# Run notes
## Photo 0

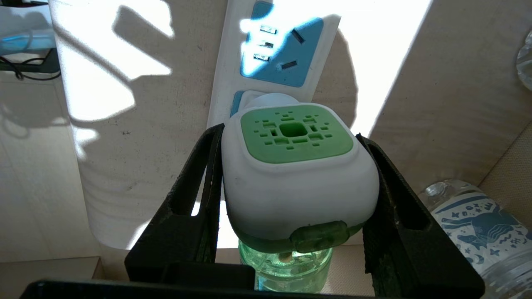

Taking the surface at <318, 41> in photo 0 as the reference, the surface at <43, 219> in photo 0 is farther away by 0.991 m.
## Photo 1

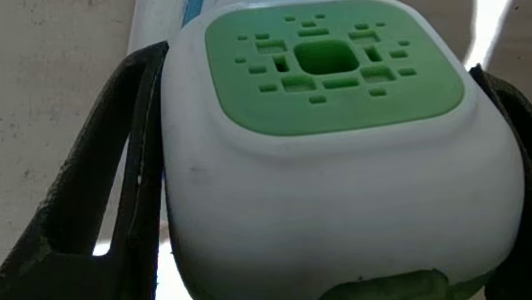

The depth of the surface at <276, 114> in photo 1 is 0.084 m.
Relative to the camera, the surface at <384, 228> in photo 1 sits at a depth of 0.079 m.
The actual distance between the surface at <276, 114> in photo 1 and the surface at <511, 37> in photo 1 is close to 0.144 m.
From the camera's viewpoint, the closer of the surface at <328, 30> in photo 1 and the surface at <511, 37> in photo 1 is the surface at <328, 30> in photo 1.
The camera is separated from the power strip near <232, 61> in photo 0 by 0.159 m.
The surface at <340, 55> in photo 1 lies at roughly 0.095 m from the camera.
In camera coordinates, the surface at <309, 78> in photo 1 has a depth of 0.089 m.
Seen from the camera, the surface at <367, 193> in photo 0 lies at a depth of 0.084 m.
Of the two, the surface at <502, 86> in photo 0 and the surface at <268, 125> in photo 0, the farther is the surface at <502, 86> in photo 0.
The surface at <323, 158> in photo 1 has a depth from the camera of 0.079 m.
